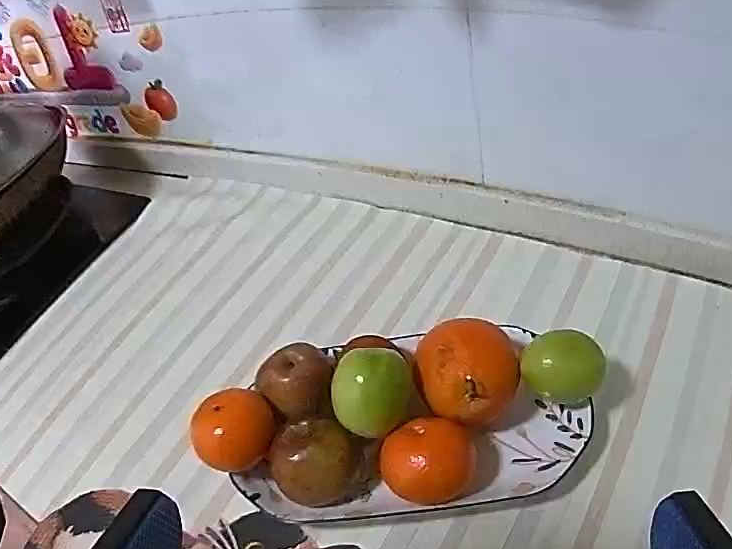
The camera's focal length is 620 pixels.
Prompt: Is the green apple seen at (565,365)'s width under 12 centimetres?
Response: yes

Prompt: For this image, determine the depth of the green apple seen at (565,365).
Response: about 41.1 centimetres

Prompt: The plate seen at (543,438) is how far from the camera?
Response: about 44.5 centimetres

